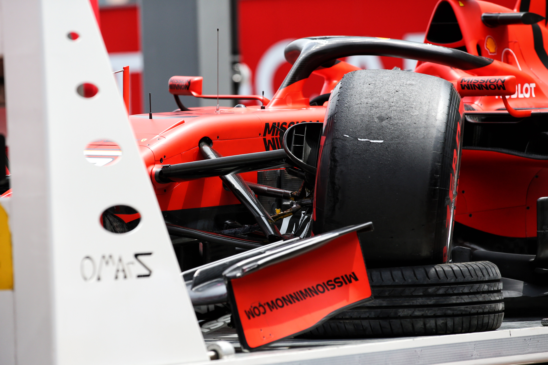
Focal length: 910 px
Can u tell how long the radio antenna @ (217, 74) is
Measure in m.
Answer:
0.280 m
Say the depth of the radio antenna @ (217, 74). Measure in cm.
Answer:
287.1 cm
